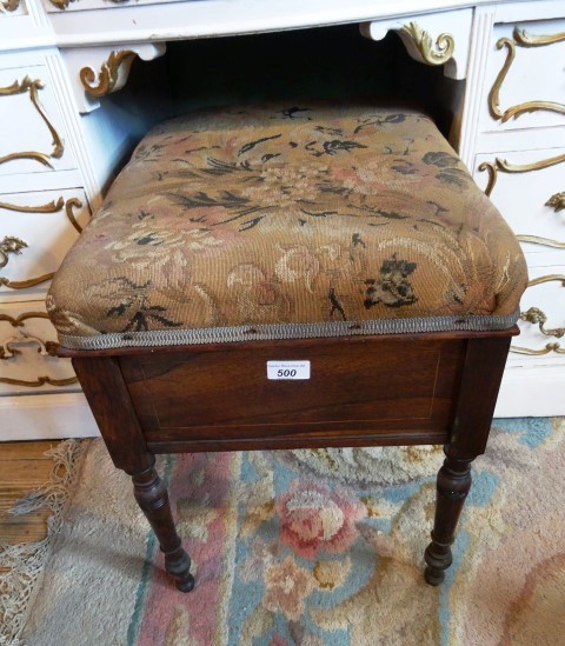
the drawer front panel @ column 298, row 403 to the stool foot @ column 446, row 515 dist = 241 mm
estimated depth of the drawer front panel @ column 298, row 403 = 838 mm
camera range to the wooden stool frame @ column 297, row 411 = 845 mm
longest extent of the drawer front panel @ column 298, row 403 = 315 mm
